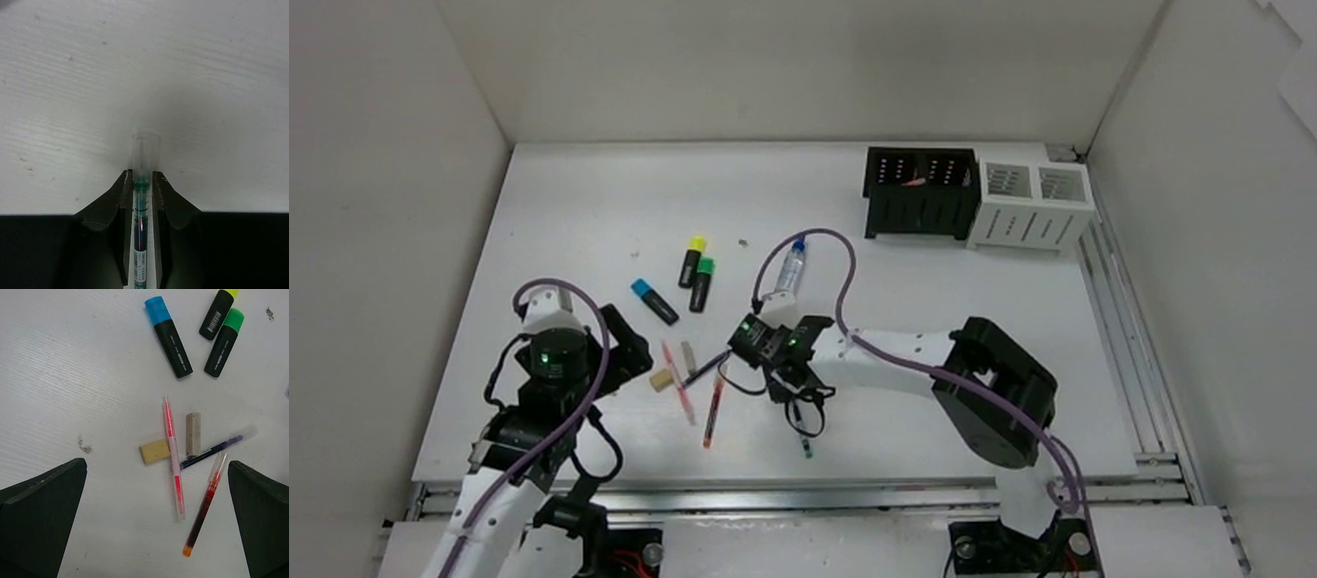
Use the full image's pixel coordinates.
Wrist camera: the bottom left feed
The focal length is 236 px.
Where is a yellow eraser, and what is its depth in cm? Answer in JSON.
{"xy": [155, 451], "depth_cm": 28.1}
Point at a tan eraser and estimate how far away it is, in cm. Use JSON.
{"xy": [193, 434], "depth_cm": 29.4}
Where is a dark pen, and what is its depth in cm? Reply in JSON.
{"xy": [212, 451], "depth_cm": 31.4}
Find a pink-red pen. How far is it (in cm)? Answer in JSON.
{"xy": [173, 463], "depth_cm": 28.5}
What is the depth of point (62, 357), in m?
0.264
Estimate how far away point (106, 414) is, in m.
0.276
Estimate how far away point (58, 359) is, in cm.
26.2
